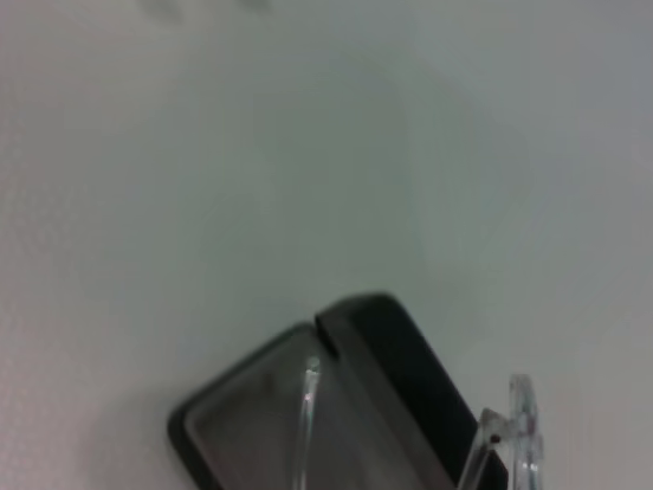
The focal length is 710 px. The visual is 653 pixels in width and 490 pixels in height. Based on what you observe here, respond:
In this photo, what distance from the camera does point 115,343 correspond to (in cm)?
24.5

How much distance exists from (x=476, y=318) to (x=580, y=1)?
0.826 ft

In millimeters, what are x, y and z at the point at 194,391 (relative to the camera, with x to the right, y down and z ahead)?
(-46, 51, 253)

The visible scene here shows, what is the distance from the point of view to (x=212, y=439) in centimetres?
24.8

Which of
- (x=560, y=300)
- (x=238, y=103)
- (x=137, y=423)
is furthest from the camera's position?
(x=560, y=300)

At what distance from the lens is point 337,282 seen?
295 mm

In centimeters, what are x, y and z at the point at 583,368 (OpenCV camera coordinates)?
(12.8, 6.2, 35.7)

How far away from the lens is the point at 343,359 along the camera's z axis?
0.279 meters

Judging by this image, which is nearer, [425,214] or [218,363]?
[218,363]

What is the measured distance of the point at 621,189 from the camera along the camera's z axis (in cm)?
42.2

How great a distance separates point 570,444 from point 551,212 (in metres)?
0.120

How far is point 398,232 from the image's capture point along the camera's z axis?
1.050 feet

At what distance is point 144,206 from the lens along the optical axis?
0.867 ft

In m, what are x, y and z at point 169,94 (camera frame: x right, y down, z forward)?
(-0.062, -0.059, 0.283)

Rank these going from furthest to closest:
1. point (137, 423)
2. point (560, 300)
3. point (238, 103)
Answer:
1. point (560, 300)
2. point (238, 103)
3. point (137, 423)

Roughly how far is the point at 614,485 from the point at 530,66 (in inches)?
9.03

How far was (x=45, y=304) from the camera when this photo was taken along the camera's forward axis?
0.784 feet

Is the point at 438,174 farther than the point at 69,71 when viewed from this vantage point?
Yes

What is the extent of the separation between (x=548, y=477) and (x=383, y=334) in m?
0.107

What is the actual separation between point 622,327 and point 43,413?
0.958ft

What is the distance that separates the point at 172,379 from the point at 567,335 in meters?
0.204

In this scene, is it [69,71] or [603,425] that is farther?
[603,425]

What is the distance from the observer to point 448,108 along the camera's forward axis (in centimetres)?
36.4
